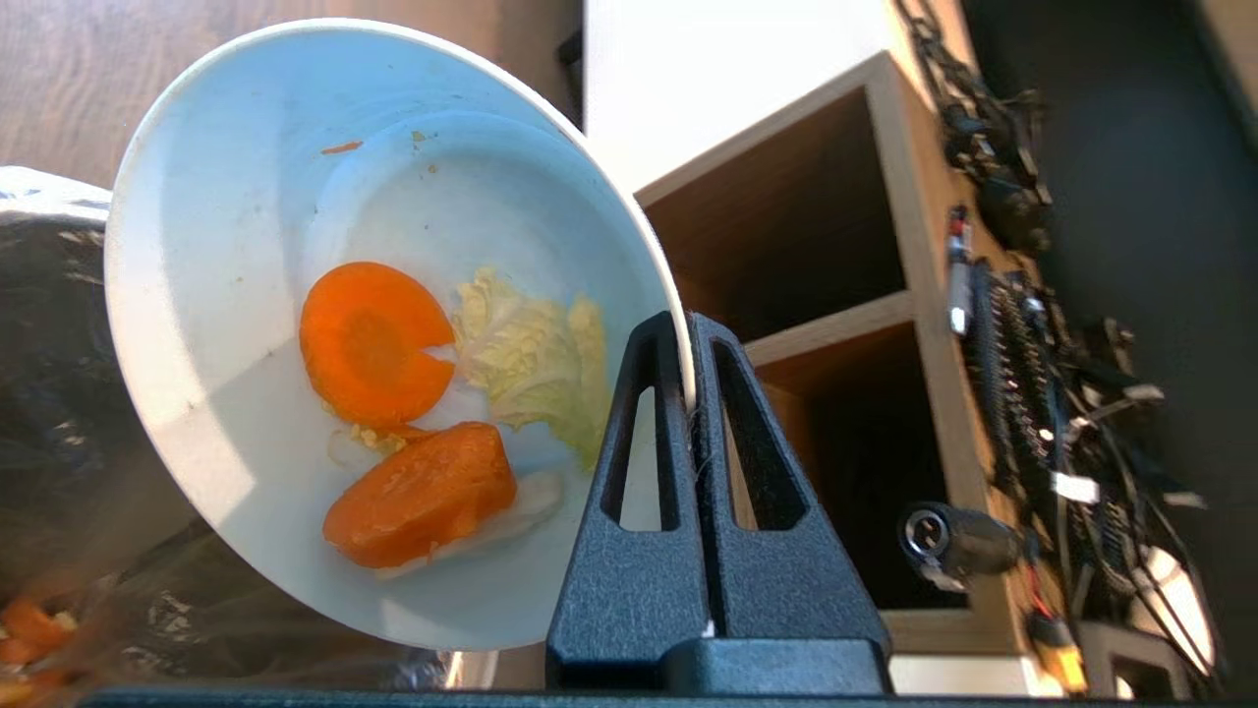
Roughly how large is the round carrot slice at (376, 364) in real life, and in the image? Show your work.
Physical span ≈ 4.0 cm
Edges: (376, 264), (376, 426)
Apparent span = 426 − 264 = 162 px
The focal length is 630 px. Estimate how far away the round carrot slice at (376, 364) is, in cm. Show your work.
Depth = focal length × physical span / apparent span = 630 × 4.0 / 162 = 15.6 cm
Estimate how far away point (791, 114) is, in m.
0.481
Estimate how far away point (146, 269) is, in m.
0.125
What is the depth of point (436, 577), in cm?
14.1
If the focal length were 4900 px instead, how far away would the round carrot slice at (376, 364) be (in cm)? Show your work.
Depth = focal length × physical span / apparent span = 4900 × 4.0 / 162 = 121.0 cm
